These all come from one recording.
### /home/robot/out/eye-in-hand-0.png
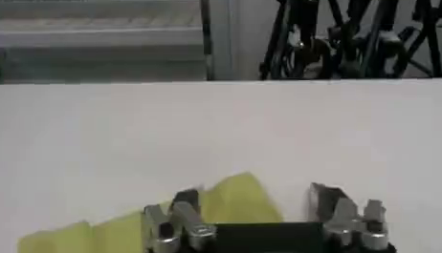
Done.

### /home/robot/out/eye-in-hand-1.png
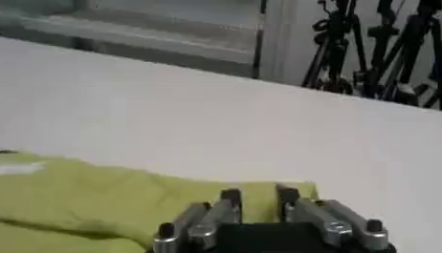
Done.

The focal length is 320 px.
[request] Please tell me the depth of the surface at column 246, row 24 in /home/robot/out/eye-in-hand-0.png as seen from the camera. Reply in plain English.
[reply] The camera is 124.9 cm from the surface at column 246, row 24 in /home/robot/out/eye-in-hand-0.png.
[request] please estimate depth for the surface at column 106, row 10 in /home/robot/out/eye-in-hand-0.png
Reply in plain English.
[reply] 101.7 cm.
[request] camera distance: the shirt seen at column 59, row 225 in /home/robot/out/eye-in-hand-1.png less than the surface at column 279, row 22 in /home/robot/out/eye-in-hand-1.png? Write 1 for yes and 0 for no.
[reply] 1
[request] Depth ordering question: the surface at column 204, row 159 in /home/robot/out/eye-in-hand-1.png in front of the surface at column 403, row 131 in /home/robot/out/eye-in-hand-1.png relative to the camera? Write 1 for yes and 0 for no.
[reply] 1
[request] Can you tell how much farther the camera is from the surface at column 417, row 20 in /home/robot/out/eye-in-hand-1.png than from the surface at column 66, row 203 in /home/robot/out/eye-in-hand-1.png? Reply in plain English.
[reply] The surface at column 417, row 20 in /home/robot/out/eye-in-hand-1.png is farther by 70.9 cm.
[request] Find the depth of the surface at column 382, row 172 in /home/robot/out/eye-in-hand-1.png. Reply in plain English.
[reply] Around 35.3 cm.
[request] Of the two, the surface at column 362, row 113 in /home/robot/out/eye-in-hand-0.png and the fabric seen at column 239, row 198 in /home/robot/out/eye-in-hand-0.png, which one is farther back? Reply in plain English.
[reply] It would be the surface at column 362, row 113 in /home/robot/out/eye-in-hand-0.png.
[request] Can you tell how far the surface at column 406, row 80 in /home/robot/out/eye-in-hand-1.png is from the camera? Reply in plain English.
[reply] Roughly 109.1 cm from the viewpoint.
